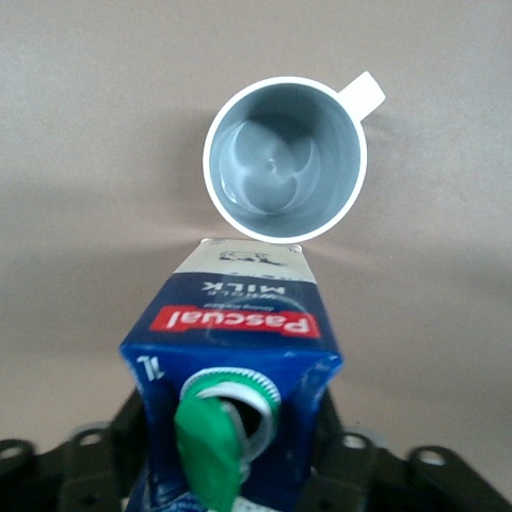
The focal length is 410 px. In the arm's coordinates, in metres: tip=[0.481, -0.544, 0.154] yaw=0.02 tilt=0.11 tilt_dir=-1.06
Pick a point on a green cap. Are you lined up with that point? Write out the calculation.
Green cap: at (209, 437)
Spot straight below the gripper: (233, 416)
Error right in the image ≈ -0.004 m
Error up in the image ≈ 0.025 m, ignoring height (the point only appears below the landing spot because of the viewpoint)
Image right, in the arm's axes = (cos(yaw), sin(yaw)) = (cos(0.02), sin(0.02)) = (1.000, 0.020)
Image up, in the arm's axes = (-sin(yaw), cos(yaw)) = (-0.020, 1.000)
Move = error right × image right + error up × image up = -0.004 × (1.000, 0.020) + 0.025 × (-0.020, 1.000) = (-0.005, 0.025) m
Target = tip + move = (0.481, -0.544) + (-0.005, 0.025) = (0.476, -0.519) m
Distance to move = √((-0.005)² + 0.025²) = 0.025 m
Lined up (within 0.02 m)? 0.025 ≥ 0.02, so no
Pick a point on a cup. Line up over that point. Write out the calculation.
Cup: at (285, 159)
Spot straight below the gripper: (233, 416)
Error right in the image ≈ 0.039 m
Error up in the image ≈ 0.108 m
Image right, in the arm's axes = (cos(yaw), sin(yaw)) = (cos(0.02), sin(0.02)) = (1.000, 0.020)
Image up, in the arm's axes = (-sin(yaw), cos(yaw)) = (-0.020, 1.000)
Move = error right × image right + error up × image up = 0.039 × (1.000, 0.020) + 0.108 × (-0.020, 1.000) = (0.037, 0.109) m
Target = tip + move = (0.481, -0.544) + (0.037, 0.109) = (0.518, -0.435) m
Distance to move = √(0.037² + 0.109²) = 0.115 m
Lined up before the move (within 0.02 m)? 0.115 ≥ 0.02, so no
